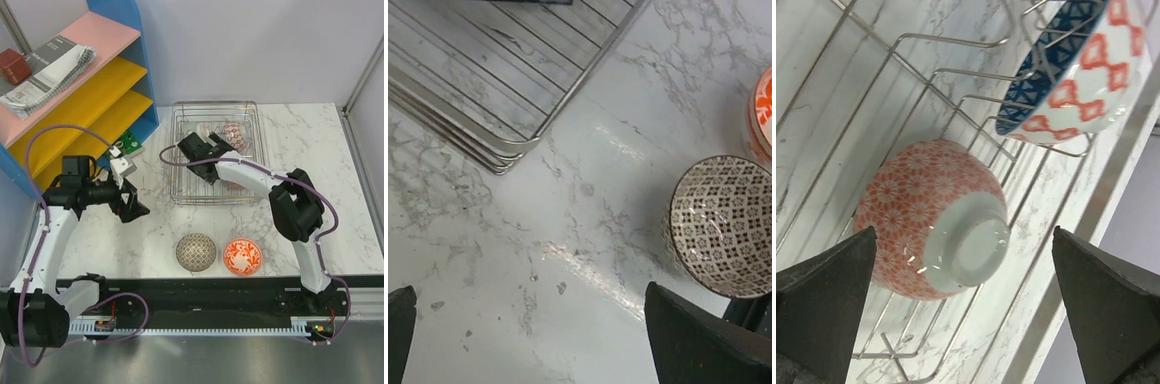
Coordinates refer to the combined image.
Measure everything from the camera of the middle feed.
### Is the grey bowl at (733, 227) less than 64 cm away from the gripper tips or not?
Yes.

